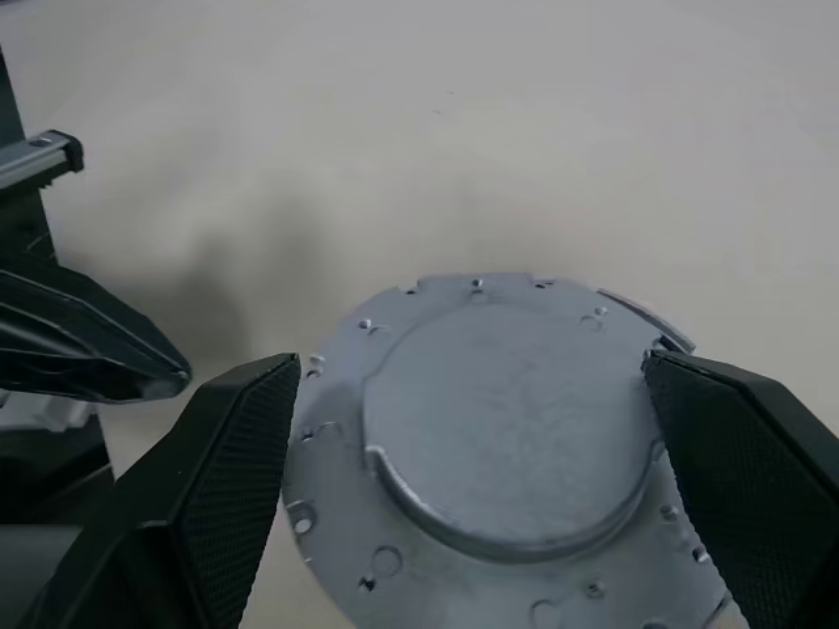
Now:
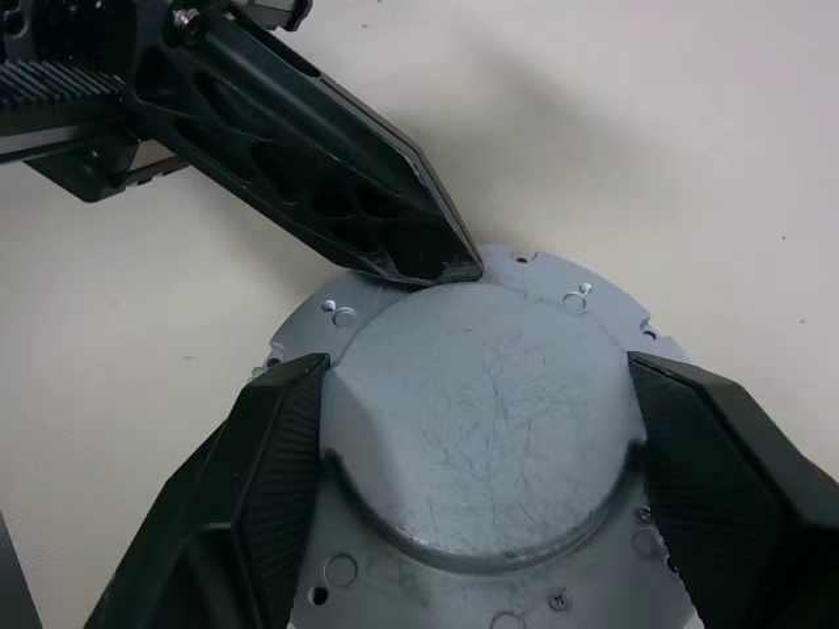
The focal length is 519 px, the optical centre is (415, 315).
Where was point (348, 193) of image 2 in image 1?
moved
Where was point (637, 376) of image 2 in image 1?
on the gripper
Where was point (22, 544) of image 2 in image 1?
hidden
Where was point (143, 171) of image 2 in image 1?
moved
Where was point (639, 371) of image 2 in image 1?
on the gripper
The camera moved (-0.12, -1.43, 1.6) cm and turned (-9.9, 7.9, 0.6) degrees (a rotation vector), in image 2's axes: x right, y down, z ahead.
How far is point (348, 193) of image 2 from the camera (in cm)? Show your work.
Match in image 1: it moved, so can't triangulate
Depth by eye ~ 9.8 cm
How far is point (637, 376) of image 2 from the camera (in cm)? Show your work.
Match in image 1: it moves with the camera, so can't triangulate
Depth by eye ~ 9.3 cm
